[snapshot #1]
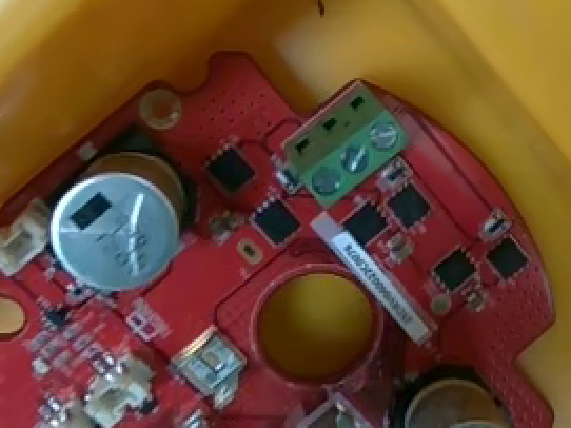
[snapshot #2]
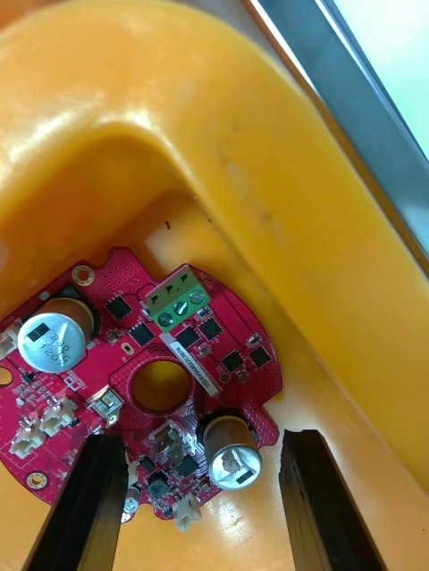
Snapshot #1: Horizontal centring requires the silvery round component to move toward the right.
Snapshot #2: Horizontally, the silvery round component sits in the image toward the left.
